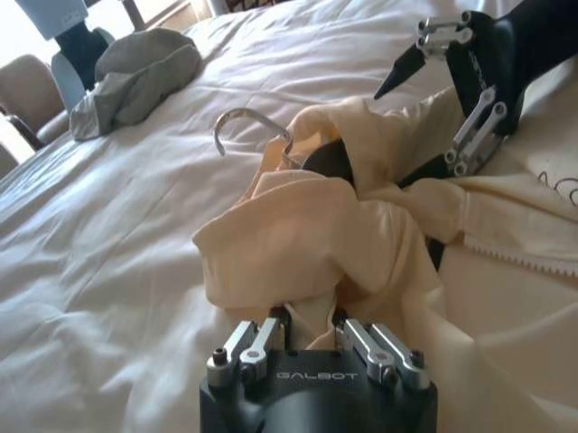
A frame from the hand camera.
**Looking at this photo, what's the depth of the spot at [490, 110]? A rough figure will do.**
~252 millimeters

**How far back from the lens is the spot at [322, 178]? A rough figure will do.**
~206 millimeters

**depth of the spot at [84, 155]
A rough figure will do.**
~783 millimeters

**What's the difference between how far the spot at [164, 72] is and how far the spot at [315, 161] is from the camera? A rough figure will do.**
~536 millimeters

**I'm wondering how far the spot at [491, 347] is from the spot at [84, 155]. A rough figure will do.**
~928 millimeters

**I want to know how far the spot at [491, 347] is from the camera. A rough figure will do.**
~166 millimeters

